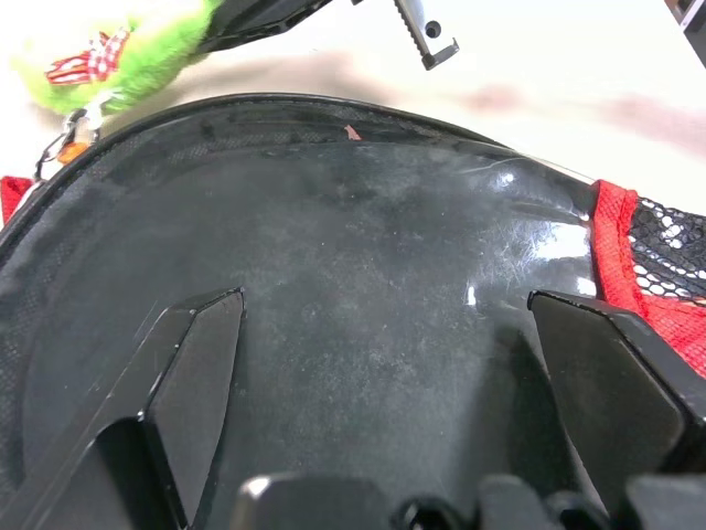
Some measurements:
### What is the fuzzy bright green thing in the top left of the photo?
It looks like a plush charm with a red and white checked bow.

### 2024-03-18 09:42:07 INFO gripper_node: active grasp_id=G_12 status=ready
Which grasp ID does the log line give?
The log line gives the grasp ID as G_12.

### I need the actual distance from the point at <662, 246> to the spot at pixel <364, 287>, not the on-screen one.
8.8 cm

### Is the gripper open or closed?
The gripper is open, with a wide gap between its two black fingers.

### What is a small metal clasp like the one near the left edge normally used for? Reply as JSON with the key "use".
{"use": "attaching a charm or keys to a bag or ring"}

